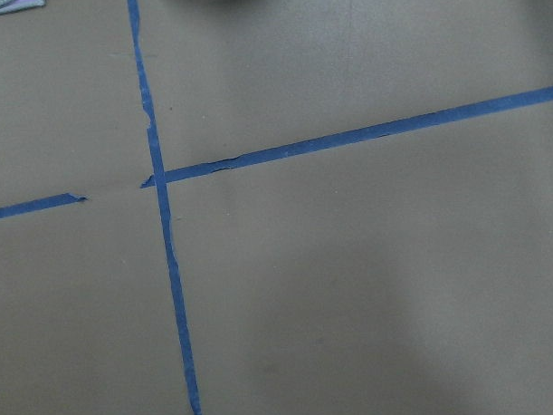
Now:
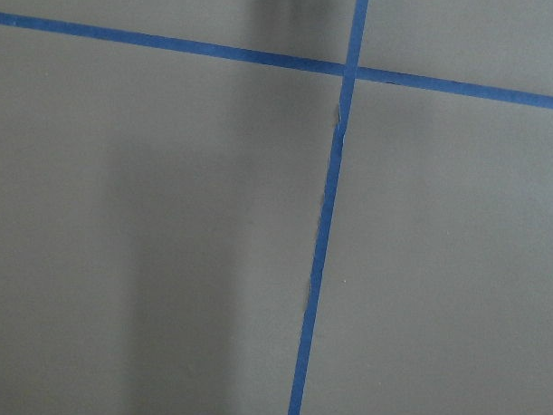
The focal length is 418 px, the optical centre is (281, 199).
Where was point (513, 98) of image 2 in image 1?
out of view
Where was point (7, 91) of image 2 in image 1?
[300, 222]
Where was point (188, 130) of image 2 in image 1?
[512, 197]
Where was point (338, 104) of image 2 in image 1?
out of view
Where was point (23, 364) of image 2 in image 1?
out of view
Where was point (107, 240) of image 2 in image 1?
[461, 347]
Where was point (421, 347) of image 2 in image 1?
out of view
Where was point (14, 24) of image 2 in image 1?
[285, 154]
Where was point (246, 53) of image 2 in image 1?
[548, 92]
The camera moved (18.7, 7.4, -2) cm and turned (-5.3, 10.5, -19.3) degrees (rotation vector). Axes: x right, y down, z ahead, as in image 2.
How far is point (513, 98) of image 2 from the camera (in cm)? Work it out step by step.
Same point in image 1: out of view, so can't triangulate
Depth by eye ≈ 34.8 cm
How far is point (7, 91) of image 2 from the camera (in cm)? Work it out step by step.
Same point in image 1: (300, 222)
Lens distortion: small
Without the rotation = (300, 222) rotated by (5.3, -10.5, 19.3) degrees = (222, 176)
Shift in x = 222 - 7 = 215 px
Pixels from centre = 222 - 281 = -59 px
Depth = (focal length · move right - pixels from centre · move ahead) / shift = (418 · 18.7 - (-59) · (-2)) / 215 = (7816.6 - 118) / 215 = 7698.6 / 215 = 35.8 cm
